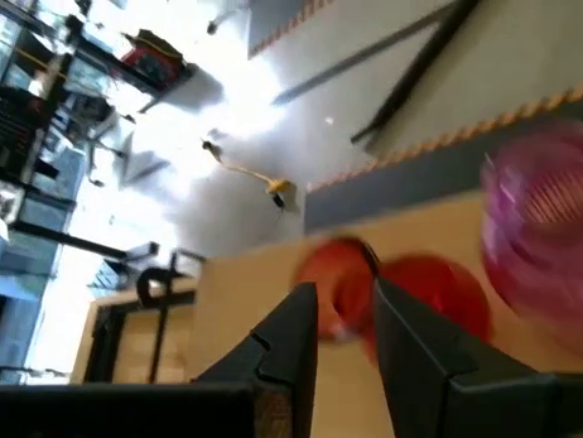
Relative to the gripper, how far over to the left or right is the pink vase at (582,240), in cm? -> Around 6.4 centimeters right.
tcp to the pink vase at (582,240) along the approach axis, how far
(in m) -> 0.007 meters forward.
